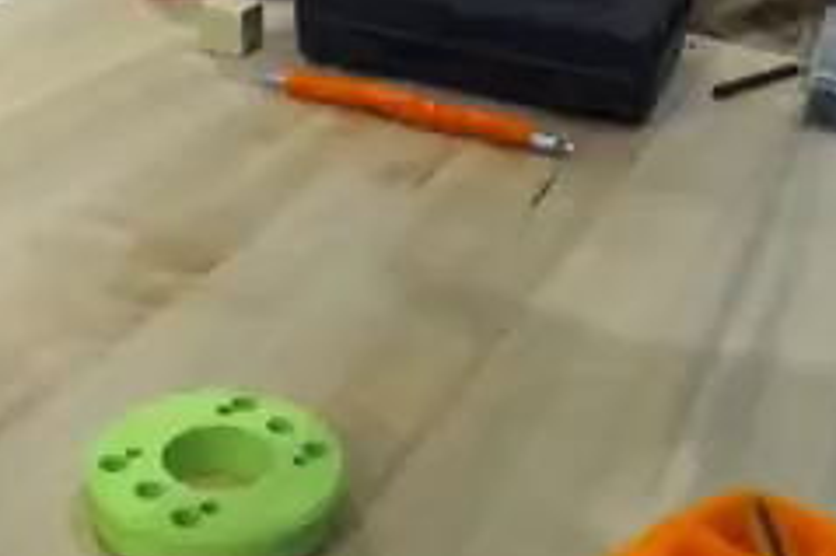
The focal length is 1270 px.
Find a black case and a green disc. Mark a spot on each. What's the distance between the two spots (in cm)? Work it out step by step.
Black case: at (449, 12), depth: about 76.7 cm
Green disc: at (218, 466), depth: about 45.0 cm
Gap across the image: about 28.6 cm
Depth gap = 76.7 - 45.0 = 31.7 cm
Total distance = sqrt(gap across the image^2 + depth gap^2) = sqrt(28.6^2 + 31.7^2) = 42.7 cm
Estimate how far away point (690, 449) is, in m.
0.50
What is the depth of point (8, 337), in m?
0.52
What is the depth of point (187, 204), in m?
0.63
